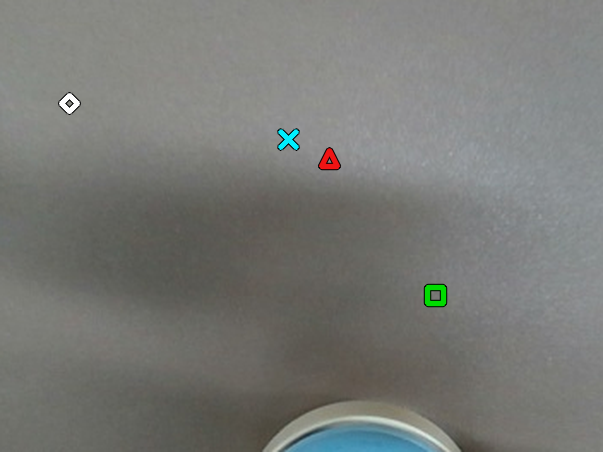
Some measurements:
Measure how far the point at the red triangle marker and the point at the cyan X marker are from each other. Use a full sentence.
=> The distance from the point at the red triangle marker to the point at the cyan X marker is 12 mm.
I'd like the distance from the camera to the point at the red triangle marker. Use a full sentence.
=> The distance between the lens and the point at the red triangle marker is 172 mm.
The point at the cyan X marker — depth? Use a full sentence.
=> The point at the cyan X marker sits 173 mm from the camera.
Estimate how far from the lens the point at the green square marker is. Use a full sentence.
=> From the lens, the point at the green square marker is about 170 mm away.
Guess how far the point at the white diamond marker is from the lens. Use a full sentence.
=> In camera coordinates, the point at the white diamond marker has a depth of 179 mm.
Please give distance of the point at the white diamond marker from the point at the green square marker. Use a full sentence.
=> A straight line from the point at the white diamond marker to the point at the green square marker would be 108 mm long.
